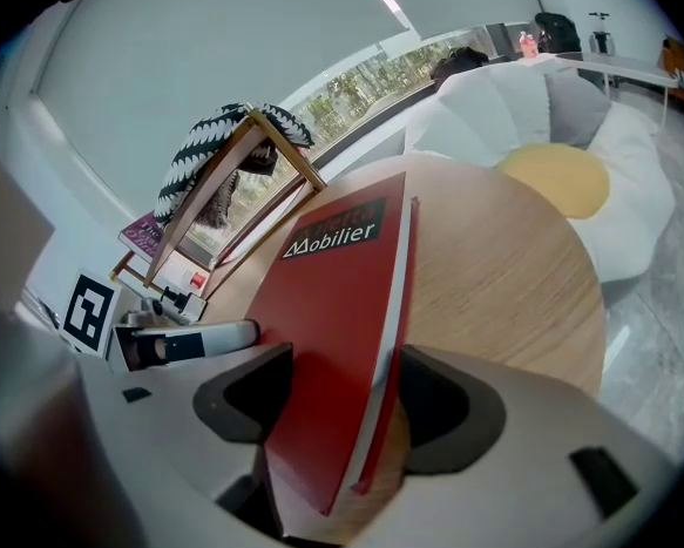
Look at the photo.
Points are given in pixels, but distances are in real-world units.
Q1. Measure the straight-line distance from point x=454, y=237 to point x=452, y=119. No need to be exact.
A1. 62 centimetres

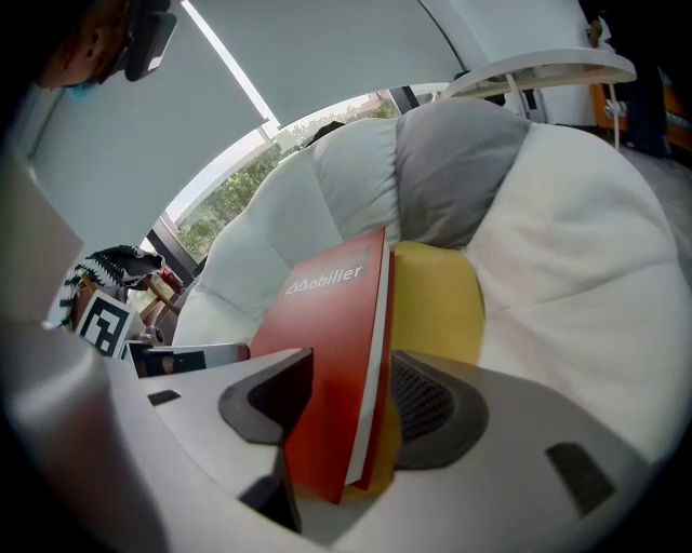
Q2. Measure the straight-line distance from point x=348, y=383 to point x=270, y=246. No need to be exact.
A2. 38 centimetres

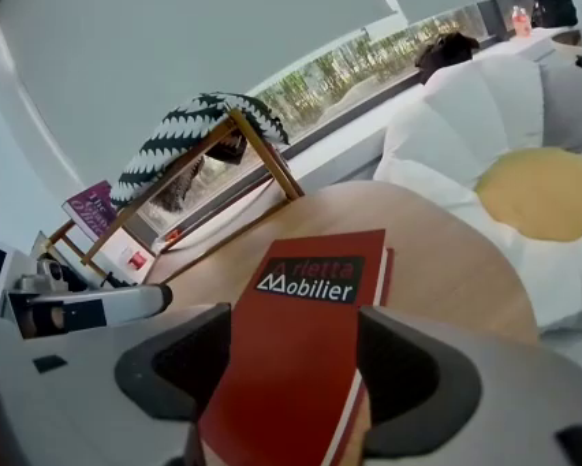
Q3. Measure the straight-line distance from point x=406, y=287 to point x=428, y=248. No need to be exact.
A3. 5 centimetres

